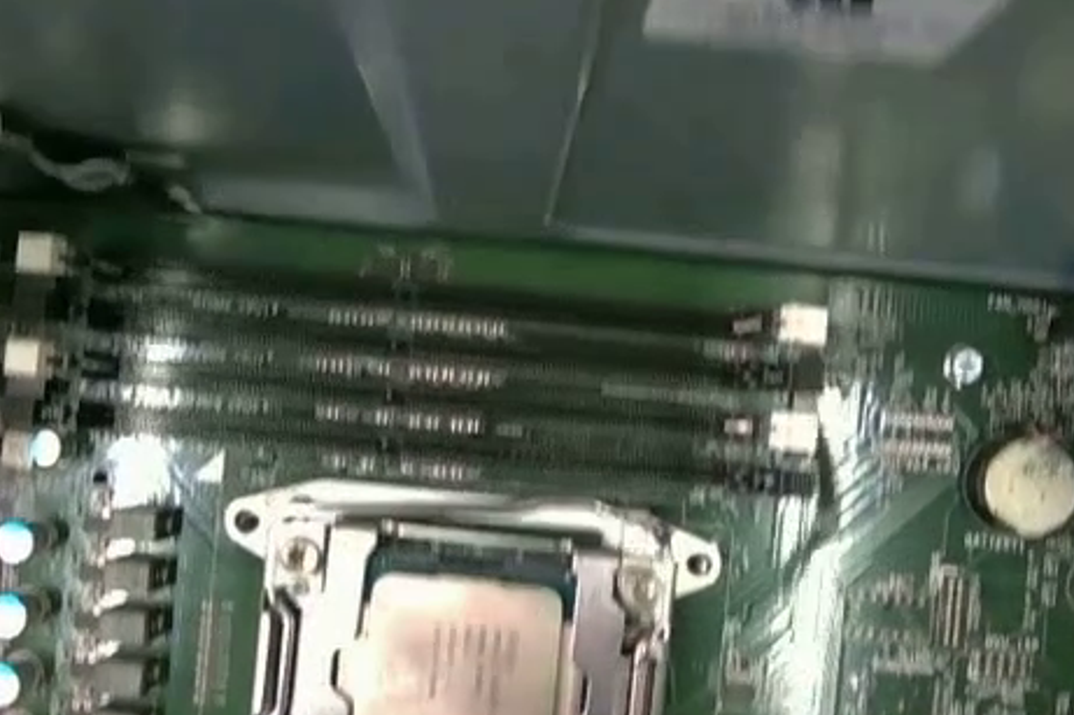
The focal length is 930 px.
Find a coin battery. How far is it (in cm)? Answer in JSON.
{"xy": [1028, 478], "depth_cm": 19.0}
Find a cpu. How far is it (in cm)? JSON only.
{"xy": [450, 671], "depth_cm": 18.6}
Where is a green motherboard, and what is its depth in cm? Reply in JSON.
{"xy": [900, 613], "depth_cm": 19.5}
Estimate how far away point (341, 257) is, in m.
0.19
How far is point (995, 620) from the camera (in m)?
0.20
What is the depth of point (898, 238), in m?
0.17
